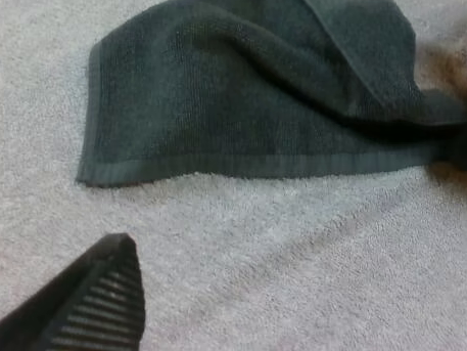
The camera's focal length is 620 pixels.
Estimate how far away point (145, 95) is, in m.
0.432
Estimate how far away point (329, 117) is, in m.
0.445
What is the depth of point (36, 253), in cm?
36.5
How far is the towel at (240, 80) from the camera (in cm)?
43.8
